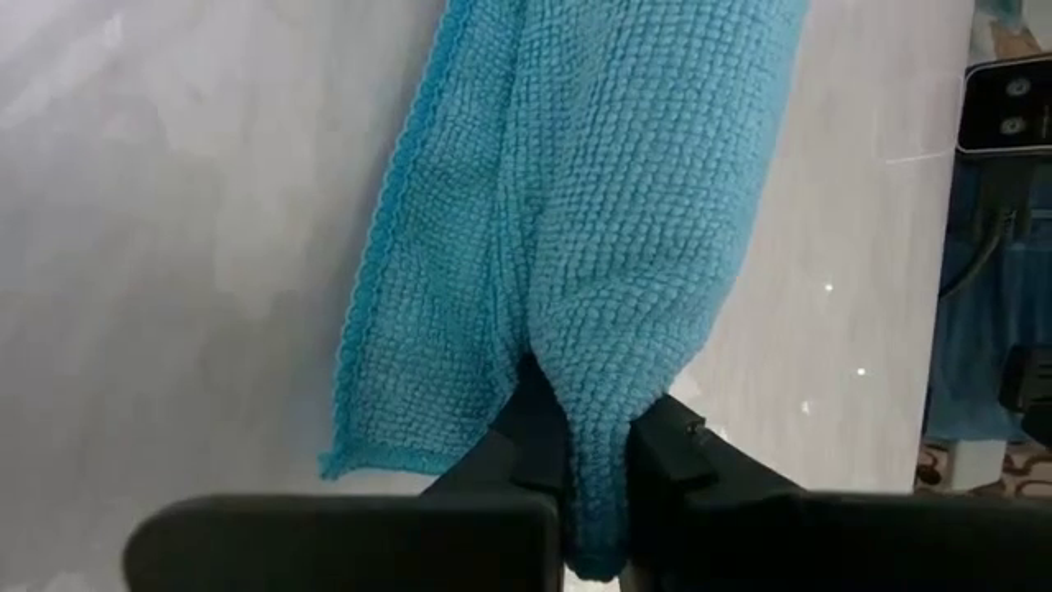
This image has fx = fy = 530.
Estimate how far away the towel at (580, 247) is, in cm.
9.4
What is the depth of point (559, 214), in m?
0.091
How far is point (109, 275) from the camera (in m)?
0.074
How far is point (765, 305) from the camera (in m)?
0.182
